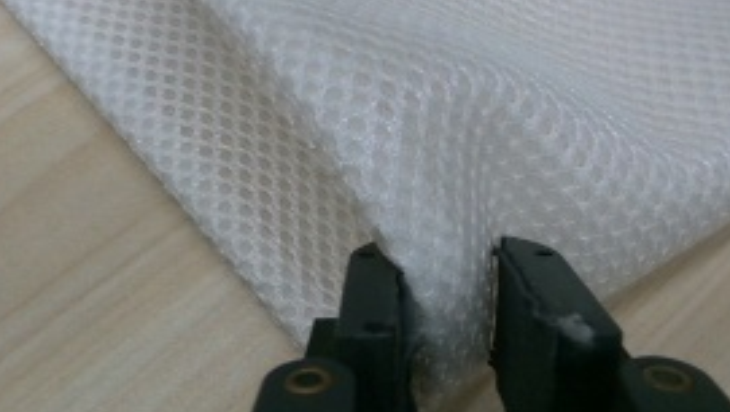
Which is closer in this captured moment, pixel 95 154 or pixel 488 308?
pixel 488 308

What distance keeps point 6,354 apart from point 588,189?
0.387ft

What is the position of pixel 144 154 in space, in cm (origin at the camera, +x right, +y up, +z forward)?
(-4.6, 1.0, 12.6)

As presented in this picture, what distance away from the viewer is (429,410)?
101 mm

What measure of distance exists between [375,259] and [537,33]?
0.08 m

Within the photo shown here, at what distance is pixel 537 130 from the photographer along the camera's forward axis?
0.344ft

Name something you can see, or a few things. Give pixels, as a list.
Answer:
- white mesh cloth (588, 71)

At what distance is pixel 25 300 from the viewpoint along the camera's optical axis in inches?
4.87

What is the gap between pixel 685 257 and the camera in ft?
0.42

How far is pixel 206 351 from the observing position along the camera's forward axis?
0.392 feet

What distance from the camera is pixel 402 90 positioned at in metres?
0.10

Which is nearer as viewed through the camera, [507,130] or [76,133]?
[507,130]

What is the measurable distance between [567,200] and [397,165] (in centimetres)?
3.3

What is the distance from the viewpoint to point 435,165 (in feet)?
0.32

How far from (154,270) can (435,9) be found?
8.8cm

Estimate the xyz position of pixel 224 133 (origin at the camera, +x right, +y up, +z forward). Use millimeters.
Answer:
(-28, 15, 123)

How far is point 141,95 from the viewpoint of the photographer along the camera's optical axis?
0.418ft

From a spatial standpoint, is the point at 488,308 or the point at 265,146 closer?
the point at 488,308
